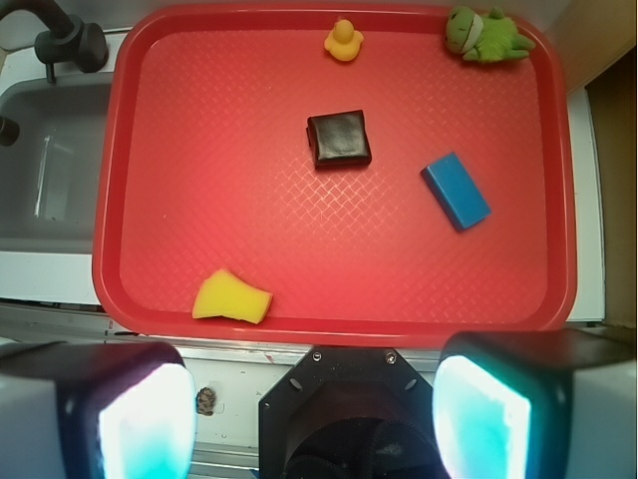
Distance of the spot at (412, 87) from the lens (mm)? 309 mm.
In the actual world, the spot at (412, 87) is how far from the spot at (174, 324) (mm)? 309 mm.
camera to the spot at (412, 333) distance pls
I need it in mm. 275 mm.
